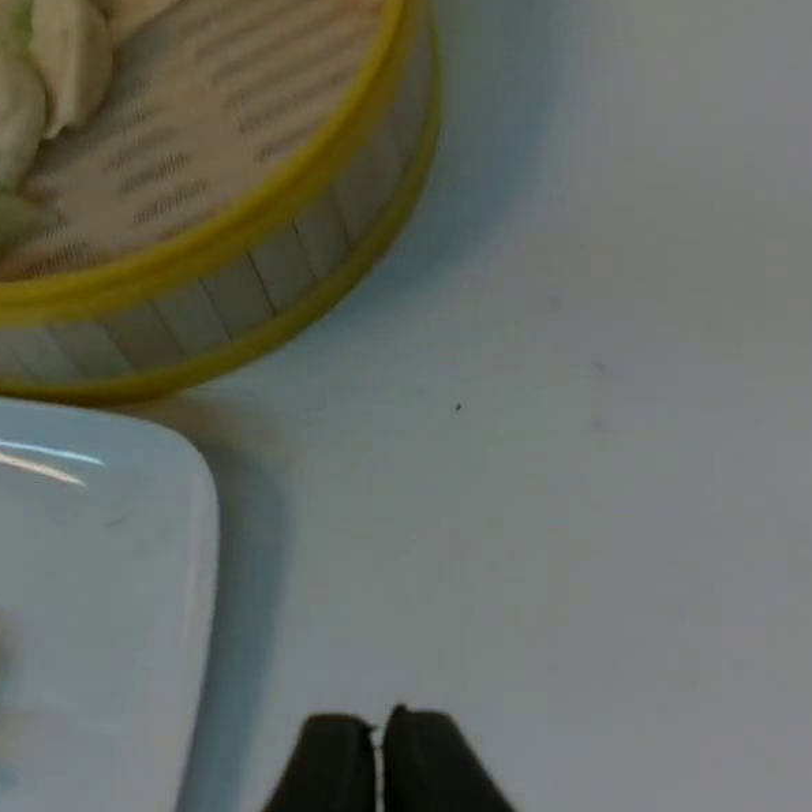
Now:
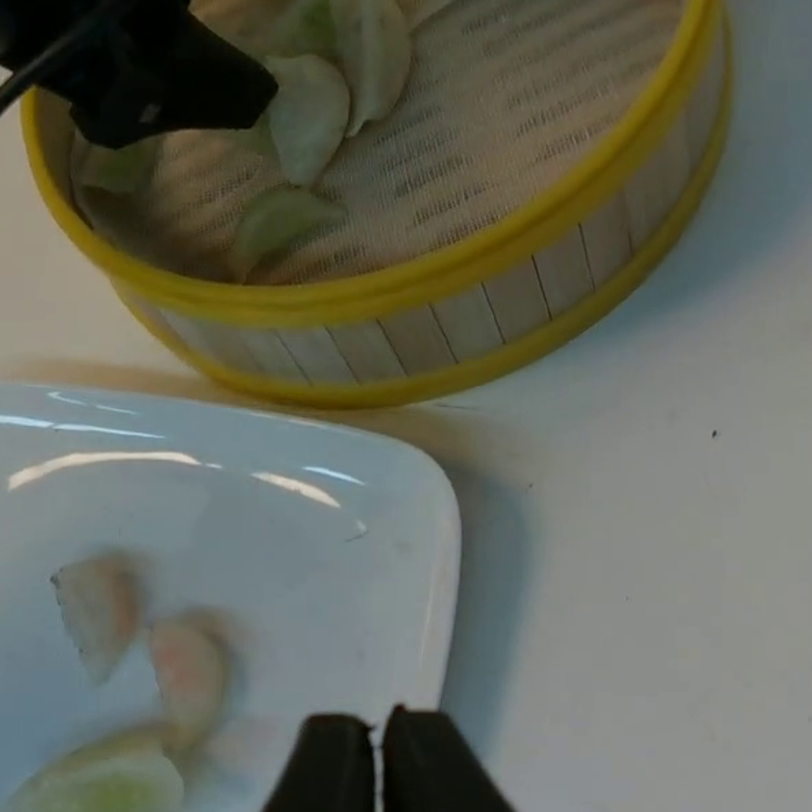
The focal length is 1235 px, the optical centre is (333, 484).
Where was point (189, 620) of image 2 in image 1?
out of view
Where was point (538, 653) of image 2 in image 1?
[296, 633]
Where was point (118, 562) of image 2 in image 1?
out of view
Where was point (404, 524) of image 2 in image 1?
[162, 515]
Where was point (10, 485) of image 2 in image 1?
out of view
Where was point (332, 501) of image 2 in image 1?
[89, 495]
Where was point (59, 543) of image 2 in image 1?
out of view
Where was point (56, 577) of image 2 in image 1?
out of view
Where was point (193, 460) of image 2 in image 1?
out of view
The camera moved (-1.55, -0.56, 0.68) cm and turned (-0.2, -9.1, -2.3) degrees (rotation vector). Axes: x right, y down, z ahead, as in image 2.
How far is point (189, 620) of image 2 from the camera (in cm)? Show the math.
In image 1: out of view, so can't triangulate
Estimated depth ≈ 43.3 cm
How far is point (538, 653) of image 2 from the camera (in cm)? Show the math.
In image 1: (296, 633)
Lens distortion: small
Without the rotation = (296, 633) rotated by (0.2, 9.1, 2.3) degrees = (487, 632)
Parallax in x = 487 − 538 = -51 px
Pixels from centre = 487 − 333 = 154 px
Depth = (focal length × move right − pixels from centre × move ahead) / parallax = (1235 × (-1.55) − 154 × 0.68) / (-51) = (-1914.25 − 104.72) / (-51) = -2018.97 / (-51) = 39.6 cm
